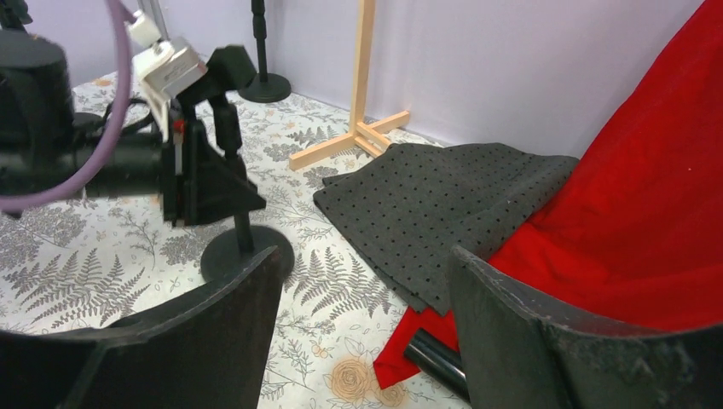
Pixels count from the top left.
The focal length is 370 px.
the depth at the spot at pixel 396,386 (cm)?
About 37.0 cm.
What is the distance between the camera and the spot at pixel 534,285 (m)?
Looks like 0.436 m.
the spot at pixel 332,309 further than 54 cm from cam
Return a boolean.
False
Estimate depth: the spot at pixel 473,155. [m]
About 0.637 m.
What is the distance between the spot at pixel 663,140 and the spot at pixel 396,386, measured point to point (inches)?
Straight line: 14.6 in.
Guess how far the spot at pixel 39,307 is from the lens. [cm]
The spot at pixel 39,307 sits about 39.0 cm away.
